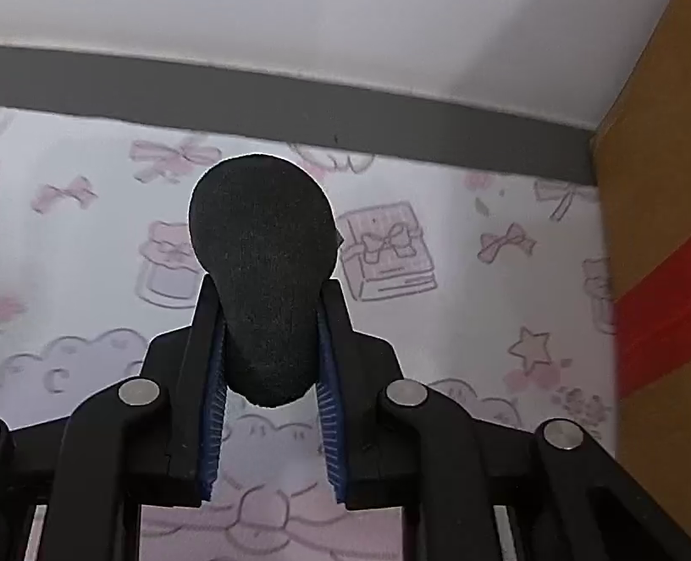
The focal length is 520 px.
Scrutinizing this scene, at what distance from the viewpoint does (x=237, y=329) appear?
10.6 centimetres

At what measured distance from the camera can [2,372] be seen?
0.550 feet

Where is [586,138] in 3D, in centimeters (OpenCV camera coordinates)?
(13.4, -7.0, 25.7)

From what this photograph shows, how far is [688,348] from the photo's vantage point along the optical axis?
0.129 metres

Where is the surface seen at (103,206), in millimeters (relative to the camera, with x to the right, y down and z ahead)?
(-103, -29, 205)

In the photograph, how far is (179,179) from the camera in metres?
0.216

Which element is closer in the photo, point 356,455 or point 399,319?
point 356,455

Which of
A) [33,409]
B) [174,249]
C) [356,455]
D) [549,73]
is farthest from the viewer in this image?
[549,73]

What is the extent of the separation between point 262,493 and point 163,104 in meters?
0.183

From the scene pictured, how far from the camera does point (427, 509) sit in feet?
0.201

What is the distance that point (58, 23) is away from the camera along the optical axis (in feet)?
0.744

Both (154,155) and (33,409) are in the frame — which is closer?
(33,409)

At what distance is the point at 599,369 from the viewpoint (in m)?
0.202

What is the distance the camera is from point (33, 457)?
6.5 centimetres

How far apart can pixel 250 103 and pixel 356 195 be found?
0.072 meters

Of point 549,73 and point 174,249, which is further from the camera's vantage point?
point 549,73

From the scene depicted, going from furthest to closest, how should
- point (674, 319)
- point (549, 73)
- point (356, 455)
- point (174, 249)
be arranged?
point (549, 73) > point (174, 249) > point (674, 319) > point (356, 455)

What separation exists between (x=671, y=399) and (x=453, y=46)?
0.592 ft

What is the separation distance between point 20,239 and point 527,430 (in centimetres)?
22.0

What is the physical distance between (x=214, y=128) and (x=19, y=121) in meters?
0.104

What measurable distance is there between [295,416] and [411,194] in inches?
4.28

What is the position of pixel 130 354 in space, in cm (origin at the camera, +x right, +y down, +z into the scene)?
(-7.7, 3.0, 18.1)

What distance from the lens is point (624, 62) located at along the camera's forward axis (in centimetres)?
21.7
